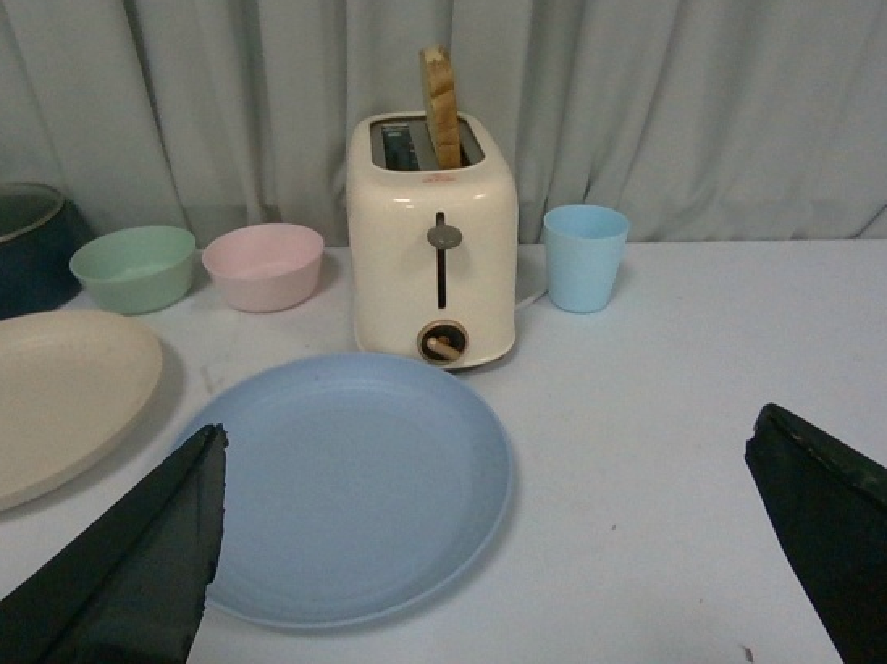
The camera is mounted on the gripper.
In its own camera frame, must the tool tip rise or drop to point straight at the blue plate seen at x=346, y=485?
down
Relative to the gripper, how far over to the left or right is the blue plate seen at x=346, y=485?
left by 5.0 centimetres
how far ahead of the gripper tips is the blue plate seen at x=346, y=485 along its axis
22.3 centimetres
